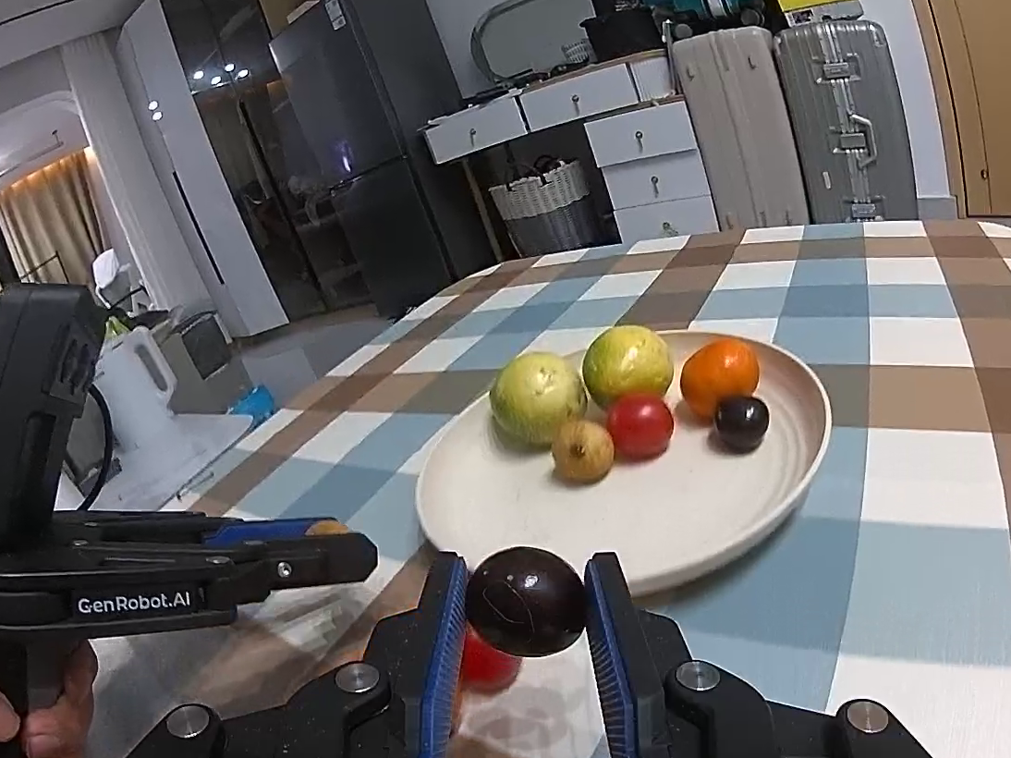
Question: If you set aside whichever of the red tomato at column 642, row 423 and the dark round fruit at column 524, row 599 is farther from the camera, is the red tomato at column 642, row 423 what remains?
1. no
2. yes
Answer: 1.

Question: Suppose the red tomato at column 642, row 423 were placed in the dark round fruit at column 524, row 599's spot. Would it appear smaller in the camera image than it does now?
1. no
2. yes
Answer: 1.

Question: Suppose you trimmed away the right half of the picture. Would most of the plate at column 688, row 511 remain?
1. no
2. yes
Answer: 1.

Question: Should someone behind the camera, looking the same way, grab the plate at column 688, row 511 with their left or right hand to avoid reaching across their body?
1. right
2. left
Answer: 1.

